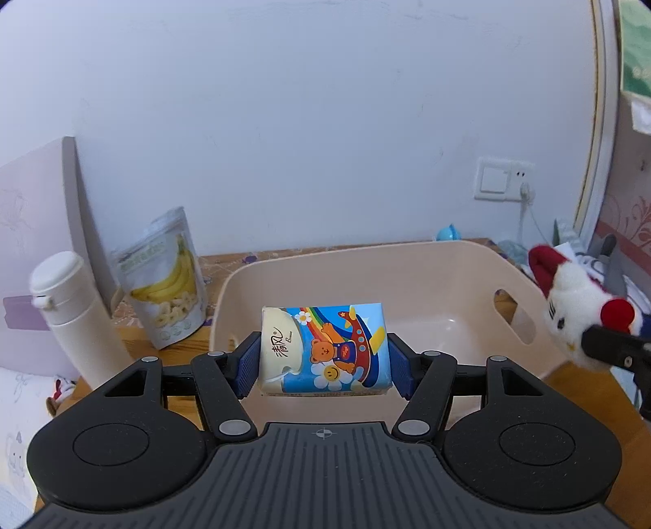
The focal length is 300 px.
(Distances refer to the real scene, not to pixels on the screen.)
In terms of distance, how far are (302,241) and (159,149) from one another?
0.316m

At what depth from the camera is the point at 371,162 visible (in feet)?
1.660

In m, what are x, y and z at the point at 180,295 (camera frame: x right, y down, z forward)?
(-0.182, 0.036, 0.356)

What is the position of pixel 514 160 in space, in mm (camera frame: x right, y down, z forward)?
(404, -226, 527)

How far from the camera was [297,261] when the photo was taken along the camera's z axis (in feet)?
1.018

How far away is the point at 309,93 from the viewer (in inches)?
17.04

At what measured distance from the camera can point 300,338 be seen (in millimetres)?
134

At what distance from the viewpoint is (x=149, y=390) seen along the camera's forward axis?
0.232 feet

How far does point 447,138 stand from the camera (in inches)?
19.50

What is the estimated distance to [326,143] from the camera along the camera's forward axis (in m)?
0.482

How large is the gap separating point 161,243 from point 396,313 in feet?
0.984

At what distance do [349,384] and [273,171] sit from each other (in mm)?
437

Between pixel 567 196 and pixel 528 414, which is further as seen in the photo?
pixel 567 196

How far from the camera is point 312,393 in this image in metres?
0.126

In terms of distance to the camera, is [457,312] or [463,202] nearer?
[457,312]

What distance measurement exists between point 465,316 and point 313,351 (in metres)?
0.297

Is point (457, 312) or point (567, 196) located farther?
point (567, 196)
